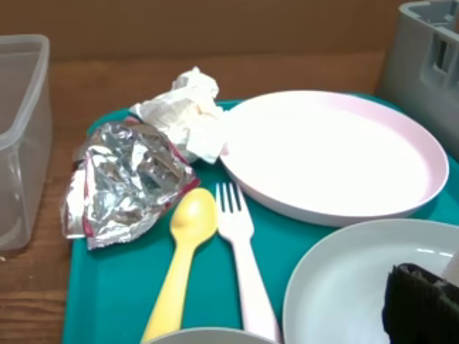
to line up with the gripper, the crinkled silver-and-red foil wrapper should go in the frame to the right.
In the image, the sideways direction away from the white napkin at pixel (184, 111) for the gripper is left.
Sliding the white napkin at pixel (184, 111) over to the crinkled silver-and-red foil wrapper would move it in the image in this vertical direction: down.
